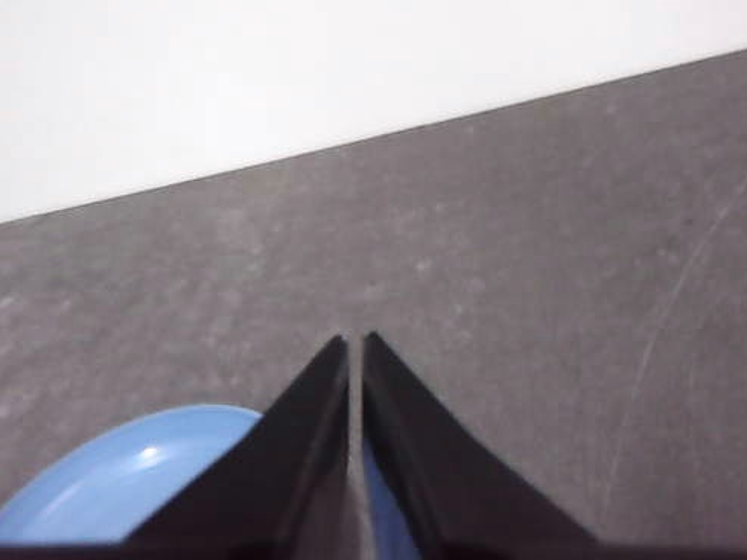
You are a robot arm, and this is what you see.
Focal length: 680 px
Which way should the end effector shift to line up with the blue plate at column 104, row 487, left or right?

left

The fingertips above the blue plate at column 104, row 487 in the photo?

Yes

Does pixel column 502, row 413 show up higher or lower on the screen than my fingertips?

Lower

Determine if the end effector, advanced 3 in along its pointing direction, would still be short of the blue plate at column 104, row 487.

Yes

